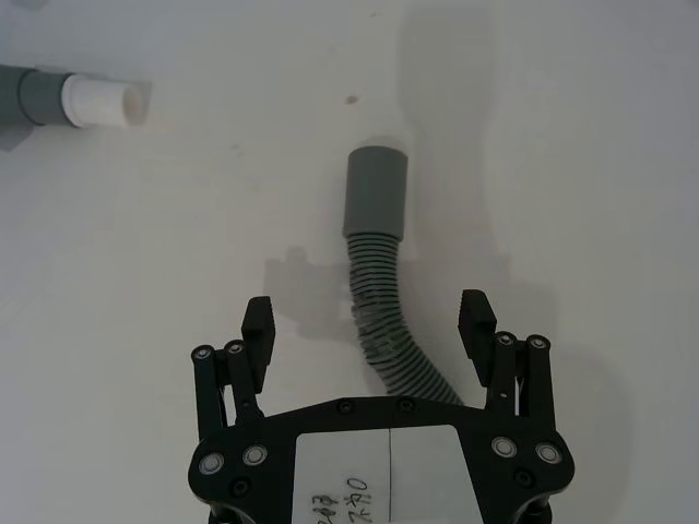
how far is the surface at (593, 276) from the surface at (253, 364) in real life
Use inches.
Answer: approximately 5.8 inches
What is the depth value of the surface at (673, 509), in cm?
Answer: approximately 17.5 centimeters
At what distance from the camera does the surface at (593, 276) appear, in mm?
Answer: approximately 186 millimeters
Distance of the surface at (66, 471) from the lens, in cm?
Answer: approximately 20.2 centimeters
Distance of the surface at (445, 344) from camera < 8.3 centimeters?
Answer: no
